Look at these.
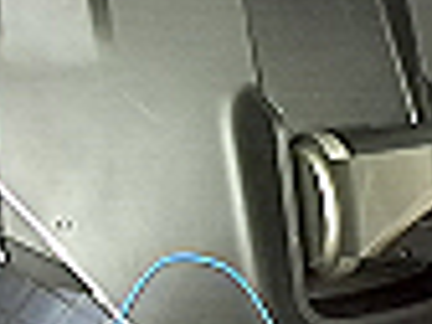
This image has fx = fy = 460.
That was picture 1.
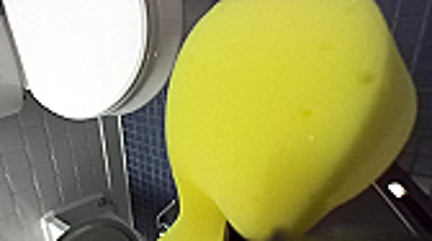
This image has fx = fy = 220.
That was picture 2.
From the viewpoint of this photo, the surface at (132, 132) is 1149 millimetres away.
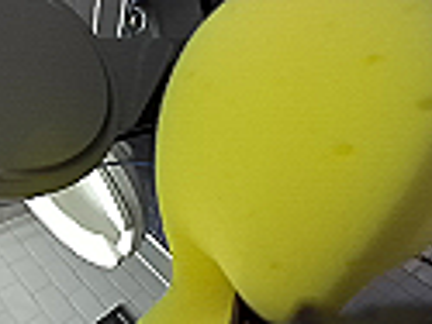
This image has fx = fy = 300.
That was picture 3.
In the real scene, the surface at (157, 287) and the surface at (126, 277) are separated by 132 millimetres, point to point.
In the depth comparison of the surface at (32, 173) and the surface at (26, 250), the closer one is the surface at (32, 173).
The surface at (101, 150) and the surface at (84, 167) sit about 16 millimetres from each other.
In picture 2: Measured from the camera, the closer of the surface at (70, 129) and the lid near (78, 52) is the lid near (78, 52).
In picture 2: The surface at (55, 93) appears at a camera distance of 527 millimetres.
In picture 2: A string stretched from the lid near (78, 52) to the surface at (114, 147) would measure 836 millimetres.
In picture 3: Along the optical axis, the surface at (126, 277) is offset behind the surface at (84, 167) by 1023 millimetres.
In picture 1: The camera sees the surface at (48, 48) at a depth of 399 millimetres.
